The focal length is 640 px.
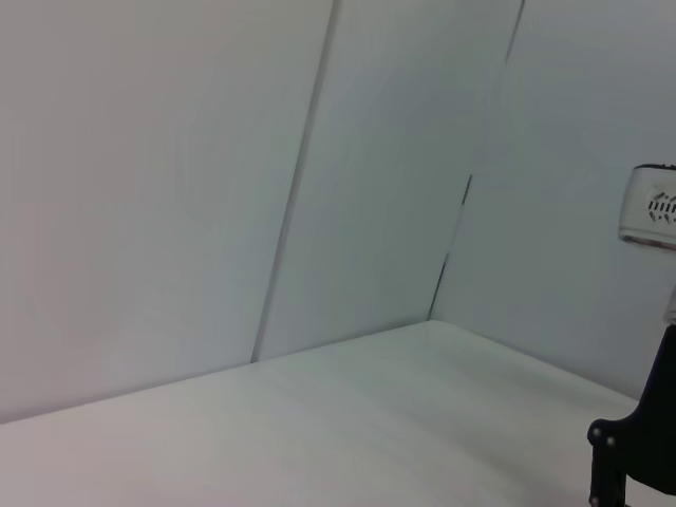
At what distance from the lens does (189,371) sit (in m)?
0.569

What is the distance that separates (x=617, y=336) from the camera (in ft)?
2.732

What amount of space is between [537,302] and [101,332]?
0.611 meters

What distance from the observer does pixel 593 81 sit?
2.719ft

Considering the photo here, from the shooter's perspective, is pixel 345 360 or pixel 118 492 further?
pixel 345 360

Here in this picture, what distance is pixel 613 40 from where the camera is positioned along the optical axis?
81.3 cm

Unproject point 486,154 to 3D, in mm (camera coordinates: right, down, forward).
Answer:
(220, -144, 913)

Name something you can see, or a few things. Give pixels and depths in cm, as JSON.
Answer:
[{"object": "pale wall", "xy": [211, 160], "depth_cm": 50.8}]

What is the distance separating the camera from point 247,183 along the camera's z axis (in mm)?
549

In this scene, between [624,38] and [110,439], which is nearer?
[110,439]

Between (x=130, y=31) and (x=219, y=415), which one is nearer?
(x=130, y=31)

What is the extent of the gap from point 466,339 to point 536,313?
101 mm

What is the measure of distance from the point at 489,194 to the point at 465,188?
35mm

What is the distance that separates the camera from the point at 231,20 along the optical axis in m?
0.480

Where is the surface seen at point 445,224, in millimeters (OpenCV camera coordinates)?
(161, -45, 906)

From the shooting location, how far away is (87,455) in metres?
0.424

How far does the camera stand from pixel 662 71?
783 millimetres

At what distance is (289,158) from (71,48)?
0.231m
